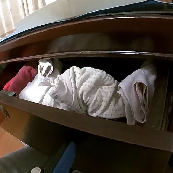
how far between the point at (x=151, y=167) and the point at (x=140, y=144)
Measure in cm. Just the number.
3

How far back from the lens is the point at (x=110, y=131), in cm? Just the number.
9

Let me know the depth of the point at (x=103, y=145). Measure in cm. Just the number.
9

Range to the point at (x=151, y=167), in cm? Just the number.
8

Order the point at (x=32, y=3) and the point at (x=93, y=144) by distance to the camera: which is closest?
point at (x=93, y=144)

What depth would a depth sensor at the camera report for the point at (x=140, y=144), in cm? Just the number.
8

Report the depth value at the point at (x=131, y=148). Measure in cm. Just the number.
8

